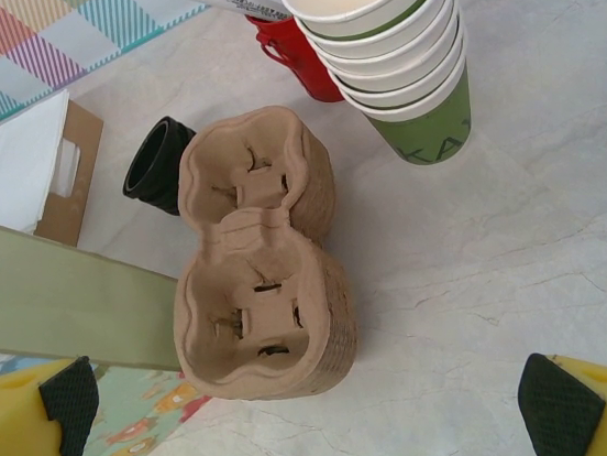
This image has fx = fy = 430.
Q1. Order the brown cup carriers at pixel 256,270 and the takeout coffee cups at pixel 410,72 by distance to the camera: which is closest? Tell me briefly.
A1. The takeout coffee cups is nearer.

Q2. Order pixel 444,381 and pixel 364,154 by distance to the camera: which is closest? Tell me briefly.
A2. Pixel 444,381 is nearer.

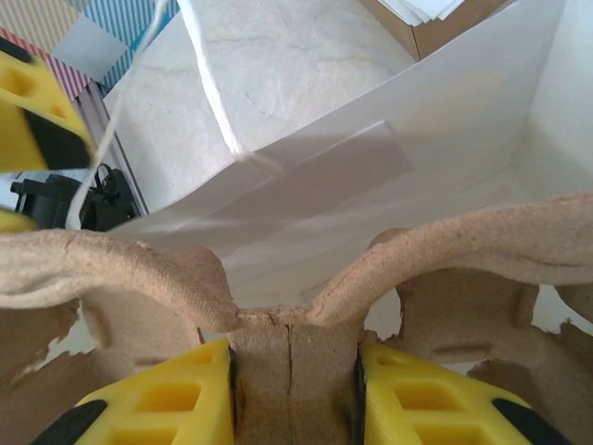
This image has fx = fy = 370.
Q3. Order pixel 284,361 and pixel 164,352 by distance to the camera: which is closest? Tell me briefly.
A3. Pixel 284,361 is nearer.

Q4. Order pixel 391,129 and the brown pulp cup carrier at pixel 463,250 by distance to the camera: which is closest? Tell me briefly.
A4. The brown pulp cup carrier at pixel 463,250 is nearer.

